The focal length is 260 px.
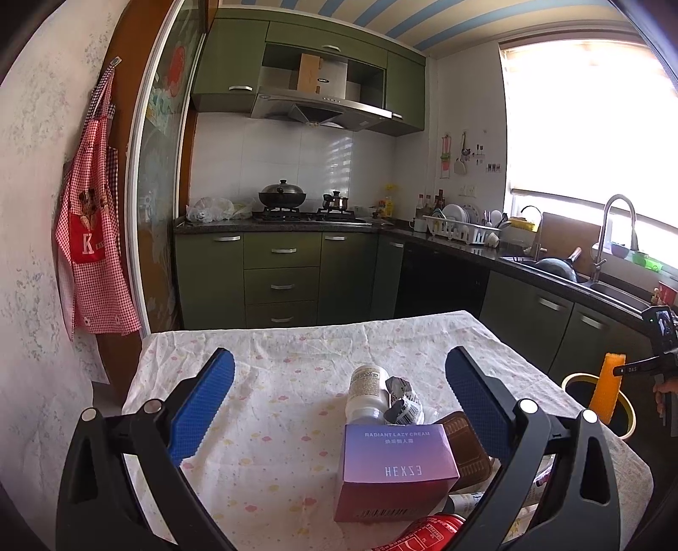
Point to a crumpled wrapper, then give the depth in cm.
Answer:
(402, 403), 22.0 cm

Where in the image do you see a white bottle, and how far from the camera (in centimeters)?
[366, 392], 25.5 centimeters

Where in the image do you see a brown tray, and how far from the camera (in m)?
[466,449], 0.162 m

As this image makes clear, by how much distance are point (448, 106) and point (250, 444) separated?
228.6 cm

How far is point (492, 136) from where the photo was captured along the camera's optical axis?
52.39 inches

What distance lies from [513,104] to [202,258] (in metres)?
2.200

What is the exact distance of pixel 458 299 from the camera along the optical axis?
3.704ft

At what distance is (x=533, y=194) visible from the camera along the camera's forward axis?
1194 mm

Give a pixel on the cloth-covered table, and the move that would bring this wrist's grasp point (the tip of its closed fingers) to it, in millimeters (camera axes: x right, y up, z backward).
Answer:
[275, 352], offset (-91, -74, -240)

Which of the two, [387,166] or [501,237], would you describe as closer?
[501,237]

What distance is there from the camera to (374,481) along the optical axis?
12.4 centimetres

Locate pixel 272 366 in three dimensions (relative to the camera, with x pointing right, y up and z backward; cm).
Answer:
(-9.1, -12.3, -34.8)

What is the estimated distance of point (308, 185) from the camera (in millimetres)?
1969

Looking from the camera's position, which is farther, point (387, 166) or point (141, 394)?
point (387, 166)

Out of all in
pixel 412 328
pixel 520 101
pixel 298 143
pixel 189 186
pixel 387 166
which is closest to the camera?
pixel 412 328

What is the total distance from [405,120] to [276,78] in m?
1.080

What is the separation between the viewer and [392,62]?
1510 mm

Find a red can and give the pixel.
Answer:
[428, 526]

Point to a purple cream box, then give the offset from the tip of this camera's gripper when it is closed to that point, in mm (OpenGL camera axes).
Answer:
(396, 471), offset (39, -88, -1)

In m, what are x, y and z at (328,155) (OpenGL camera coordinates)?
(-0.068, 1.006, -1.959)

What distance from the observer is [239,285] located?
4.789ft

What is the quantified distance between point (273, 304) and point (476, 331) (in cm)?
129.7

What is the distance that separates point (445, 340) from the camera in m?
0.447
